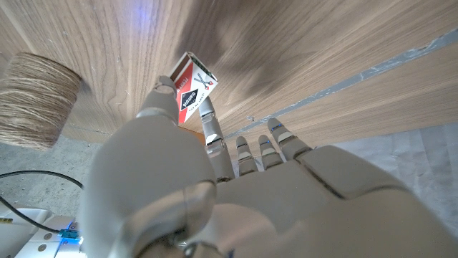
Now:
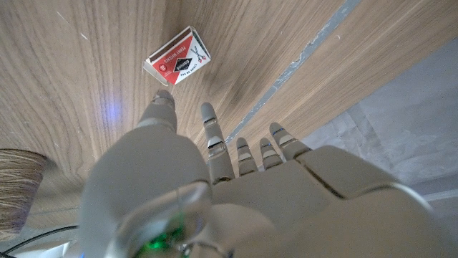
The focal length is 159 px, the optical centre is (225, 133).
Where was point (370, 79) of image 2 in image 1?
out of view
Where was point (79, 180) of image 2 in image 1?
[108, 110]
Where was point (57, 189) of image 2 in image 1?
[88, 112]
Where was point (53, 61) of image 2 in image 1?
out of view
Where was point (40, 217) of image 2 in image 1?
[71, 130]
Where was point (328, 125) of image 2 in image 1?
[385, 138]
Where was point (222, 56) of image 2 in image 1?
[326, 11]
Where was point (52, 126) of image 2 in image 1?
[92, 46]
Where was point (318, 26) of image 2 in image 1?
out of view
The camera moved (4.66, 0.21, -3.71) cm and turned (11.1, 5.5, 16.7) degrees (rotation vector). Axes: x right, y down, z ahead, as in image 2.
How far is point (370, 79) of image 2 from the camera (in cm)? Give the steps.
Same point in image 1: out of view, so can't triangulate
Depth ≈ 31.4 cm
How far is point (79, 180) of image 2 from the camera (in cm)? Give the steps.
Same point in image 1: (108, 110)
Lens distortion: small
Corrected for the turn = (108, 110) rotated by (-11.1, -5.5, -16.7) degrees = (84, 180)
Disparity in x = 84 − 79 = 5 px, too small to triangulate
Depth ≈ 35.7 cm
